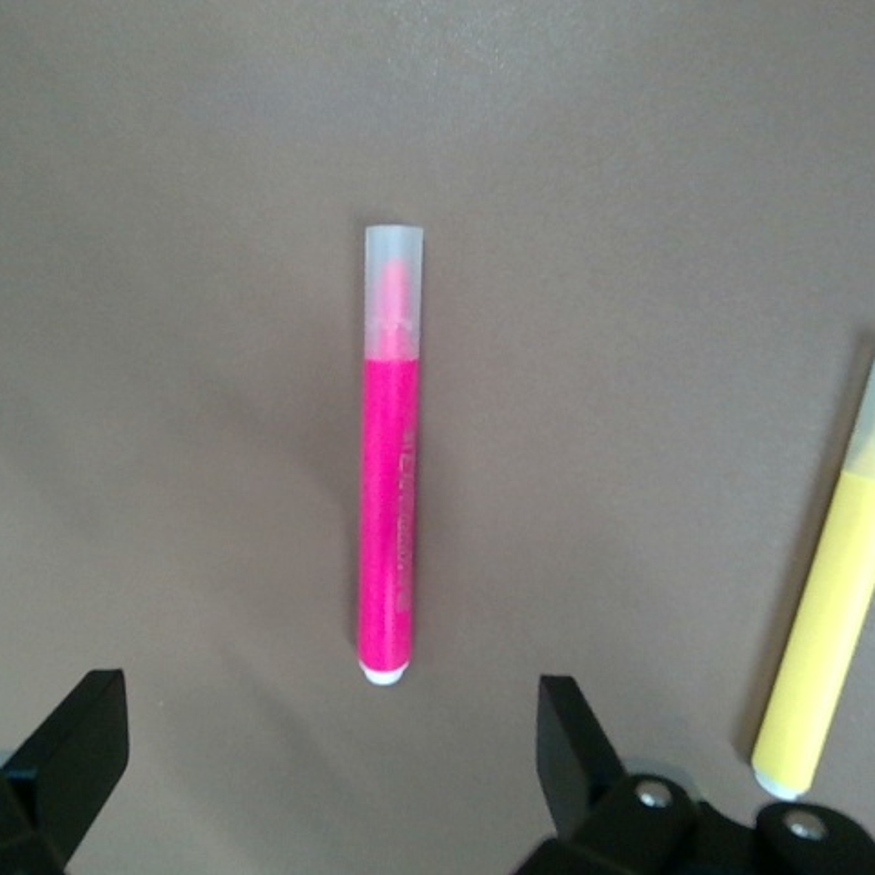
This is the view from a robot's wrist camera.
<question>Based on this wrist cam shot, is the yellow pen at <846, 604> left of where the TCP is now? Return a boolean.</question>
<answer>false</answer>
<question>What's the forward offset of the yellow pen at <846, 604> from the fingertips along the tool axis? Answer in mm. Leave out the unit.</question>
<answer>26</answer>
